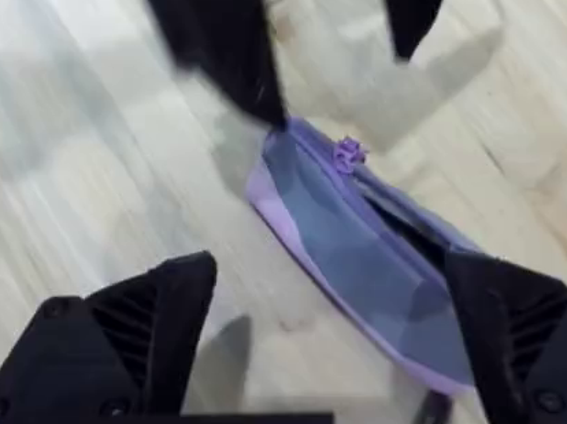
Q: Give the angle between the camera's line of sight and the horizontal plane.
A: about 73 degrees
